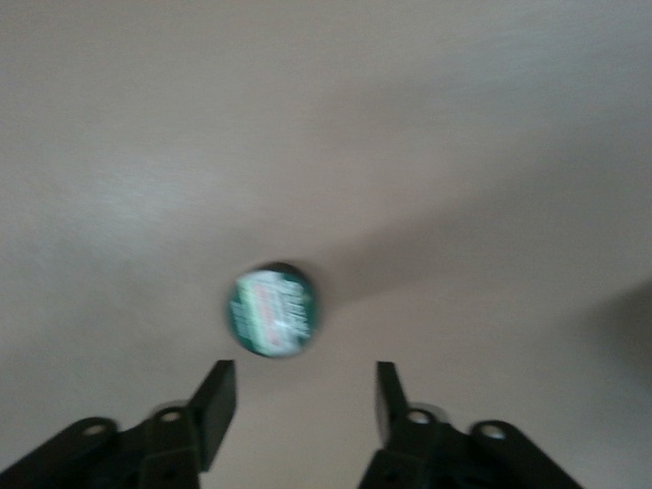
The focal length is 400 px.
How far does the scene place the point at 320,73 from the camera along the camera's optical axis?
0.205 m

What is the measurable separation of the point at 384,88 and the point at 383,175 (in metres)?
0.045

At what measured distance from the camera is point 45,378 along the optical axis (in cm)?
24.8

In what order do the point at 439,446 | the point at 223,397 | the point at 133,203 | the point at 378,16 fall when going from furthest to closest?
the point at 133,203
the point at 378,16
the point at 223,397
the point at 439,446

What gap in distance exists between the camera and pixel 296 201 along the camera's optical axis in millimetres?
220

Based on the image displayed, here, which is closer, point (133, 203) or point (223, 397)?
point (223, 397)

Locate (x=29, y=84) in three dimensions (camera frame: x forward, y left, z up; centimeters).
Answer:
(20.7, 15.9, 8.7)

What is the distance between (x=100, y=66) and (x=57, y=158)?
0.056 m

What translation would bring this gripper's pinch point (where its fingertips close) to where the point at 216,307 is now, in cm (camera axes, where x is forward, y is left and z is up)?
(7.1, 5.7, 2.7)

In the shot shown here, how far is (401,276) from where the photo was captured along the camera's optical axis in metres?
0.229

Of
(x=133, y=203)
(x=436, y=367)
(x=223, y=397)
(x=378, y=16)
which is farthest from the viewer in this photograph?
(x=436, y=367)

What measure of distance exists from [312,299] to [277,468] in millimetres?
129

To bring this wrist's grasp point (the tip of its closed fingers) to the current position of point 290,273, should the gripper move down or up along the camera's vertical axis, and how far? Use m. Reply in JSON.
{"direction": "up", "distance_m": 0.049}

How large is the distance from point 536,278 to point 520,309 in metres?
0.020

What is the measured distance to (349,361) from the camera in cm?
24.3

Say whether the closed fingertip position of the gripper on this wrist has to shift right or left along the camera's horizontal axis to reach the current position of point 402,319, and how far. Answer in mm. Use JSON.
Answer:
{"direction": "right", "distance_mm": 54}

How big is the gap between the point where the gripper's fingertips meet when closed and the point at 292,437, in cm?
11.1

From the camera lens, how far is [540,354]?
0.240 m

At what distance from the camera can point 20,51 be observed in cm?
20.4

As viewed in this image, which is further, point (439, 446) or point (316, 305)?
point (316, 305)

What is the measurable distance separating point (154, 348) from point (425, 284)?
169mm

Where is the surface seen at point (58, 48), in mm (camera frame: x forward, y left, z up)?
(203, 140, 104)

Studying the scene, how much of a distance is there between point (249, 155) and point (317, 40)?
0.226ft

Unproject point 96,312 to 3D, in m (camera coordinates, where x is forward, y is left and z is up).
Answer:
(0.236, 0.140, -0.038)

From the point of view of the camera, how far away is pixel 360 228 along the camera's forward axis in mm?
223

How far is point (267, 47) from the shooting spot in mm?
202
